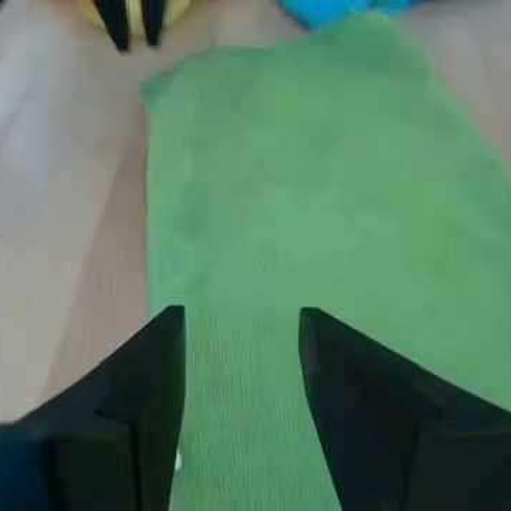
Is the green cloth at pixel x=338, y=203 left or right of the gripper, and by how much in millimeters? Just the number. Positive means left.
-60
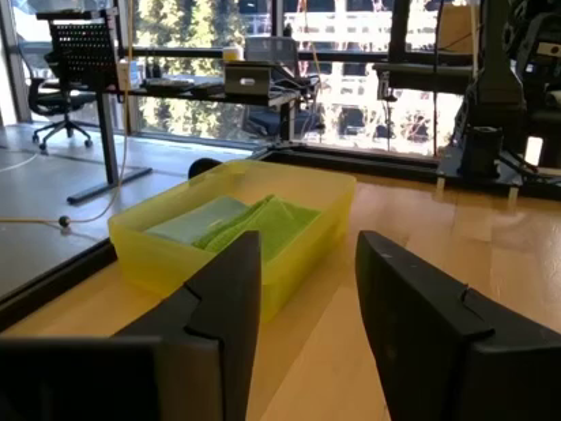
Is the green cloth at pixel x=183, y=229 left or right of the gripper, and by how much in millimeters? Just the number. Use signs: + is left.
+111
